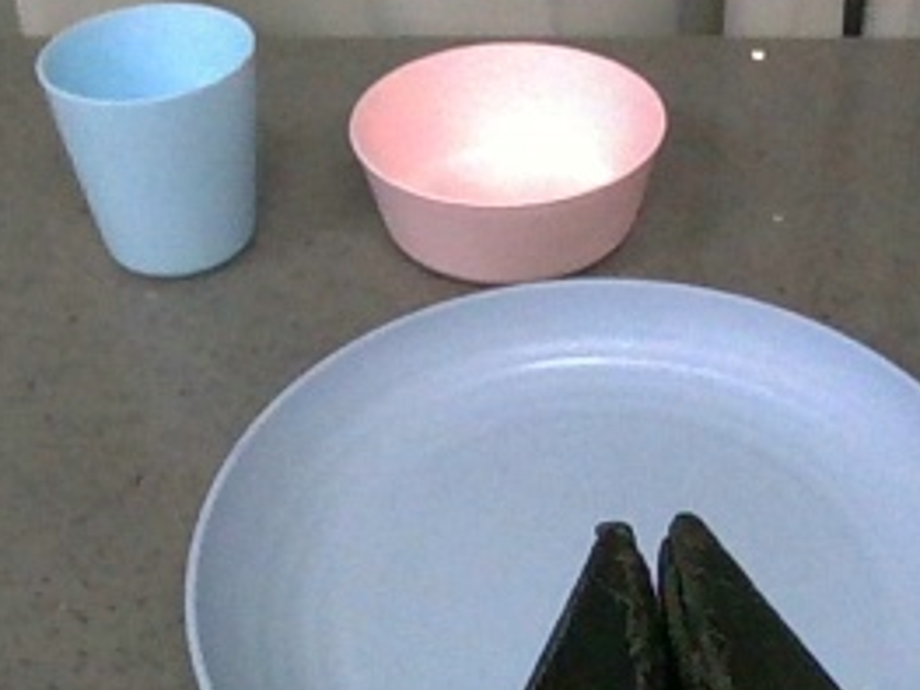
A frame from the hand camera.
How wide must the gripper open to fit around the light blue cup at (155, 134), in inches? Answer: 2.7
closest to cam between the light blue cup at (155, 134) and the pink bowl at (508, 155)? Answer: light blue cup
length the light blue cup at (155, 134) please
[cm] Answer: 10.5
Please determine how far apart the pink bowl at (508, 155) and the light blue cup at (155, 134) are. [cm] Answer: 15.9
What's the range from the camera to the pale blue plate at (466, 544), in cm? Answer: 40.7
